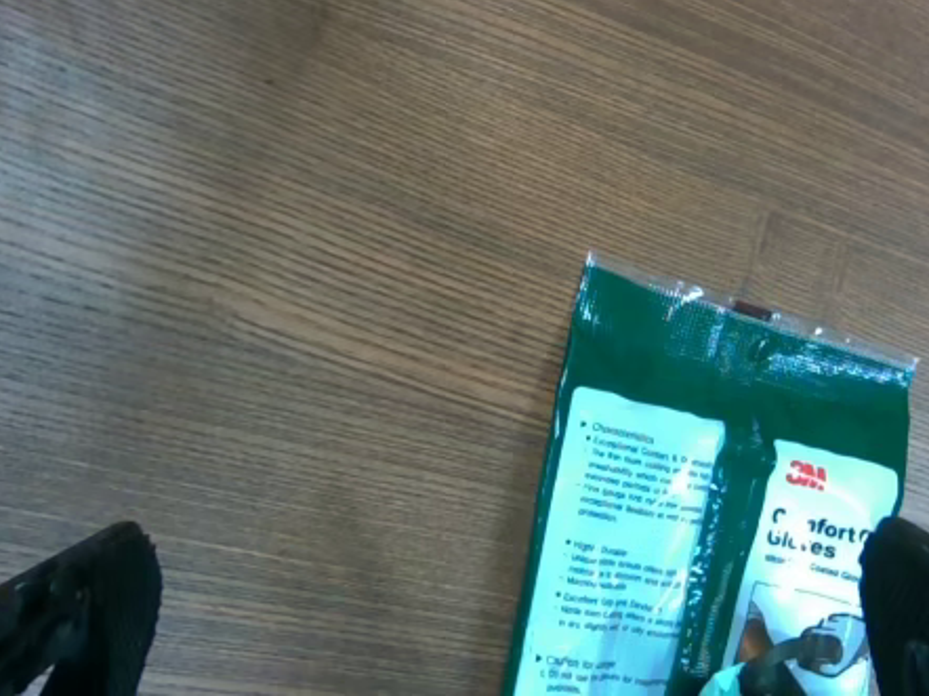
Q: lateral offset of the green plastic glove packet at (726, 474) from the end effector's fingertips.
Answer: Right: 68 mm
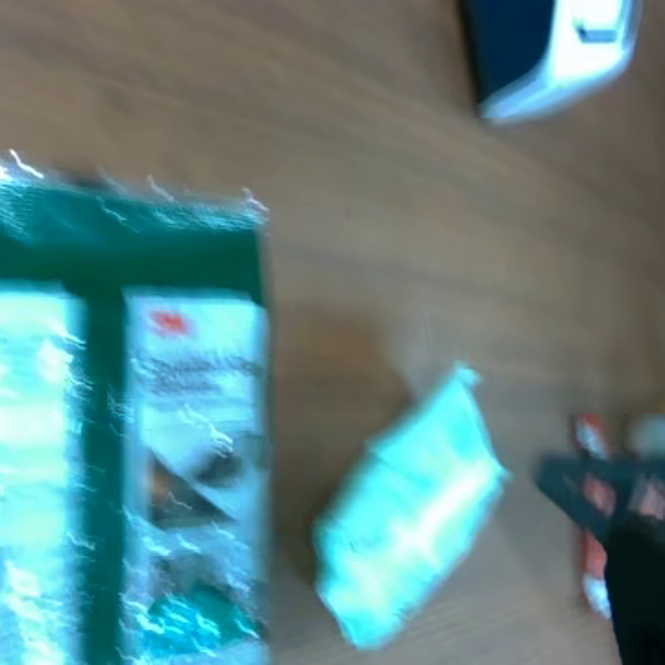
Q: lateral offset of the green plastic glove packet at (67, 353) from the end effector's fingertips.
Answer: Left: 76 mm
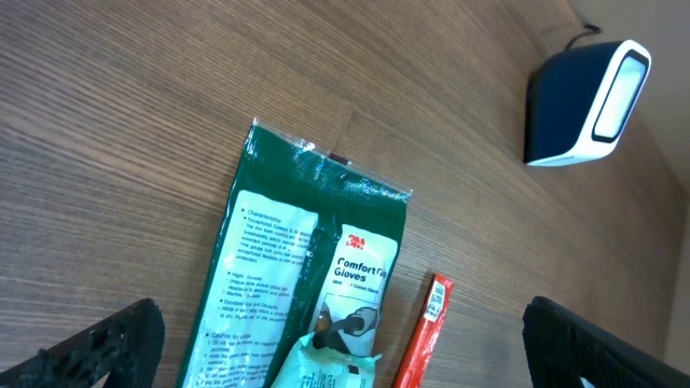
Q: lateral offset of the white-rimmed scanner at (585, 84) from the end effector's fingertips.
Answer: Right: 224 mm
